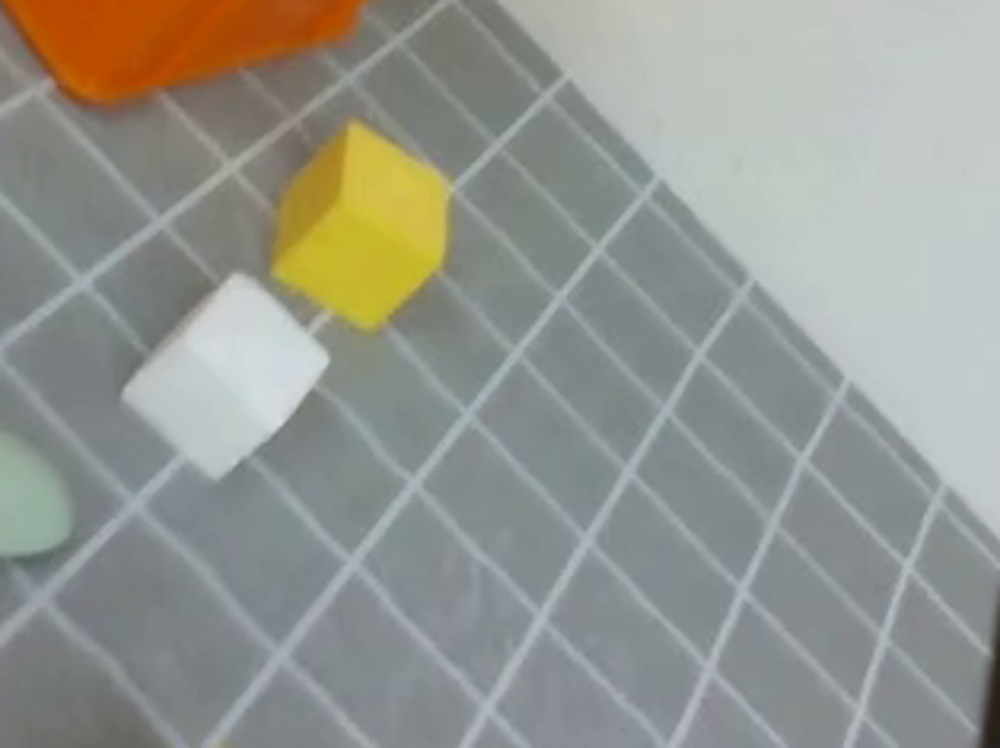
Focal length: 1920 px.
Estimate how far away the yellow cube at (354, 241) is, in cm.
53.6
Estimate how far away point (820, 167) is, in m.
0.682
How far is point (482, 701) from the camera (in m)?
0.478
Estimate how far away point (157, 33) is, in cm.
50.5
